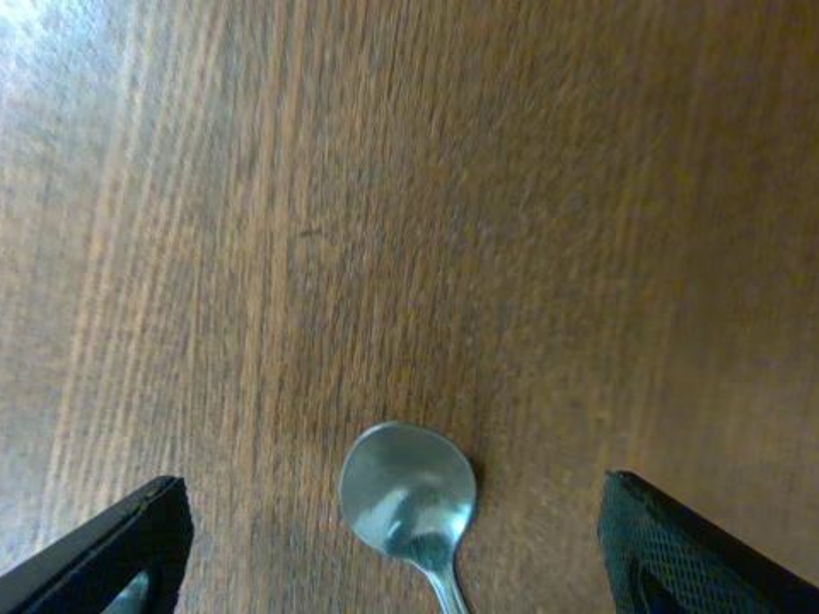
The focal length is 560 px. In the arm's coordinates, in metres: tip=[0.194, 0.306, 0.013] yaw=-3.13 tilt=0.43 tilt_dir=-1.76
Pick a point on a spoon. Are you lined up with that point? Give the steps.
Spoon: pixel (406, 474)
Where the gripper would land: (384, 463)
Offset right in the image: about 0.005 m
Offset up in the image: about -0.003 m
Image right, in the arm's axes = (cos(yaw), sin(yaw)) = (cos(-3.13), sin(-3.13)) = (-1.000, -0.012)
Image up, in the arm's axes = (-sin(yaw), cos(yaw)) = (0.012, -1.000)
Move = offset right * image right + offset up * image up = 0.005 * (-1.000, -0.012) + (-0.003) * (0.012, -1.000) = (-0.005, 0.003) m
Goal = tip + move = (0.194, 0.306) + (-0.005, 0.003) = (0.189, 0.309) m
Distance to move = sqrt((-0.005)^2 + 0.003^2) = 0.006 m
Lined up (within 0.02 m)? 0.006 < 0.02, so yes
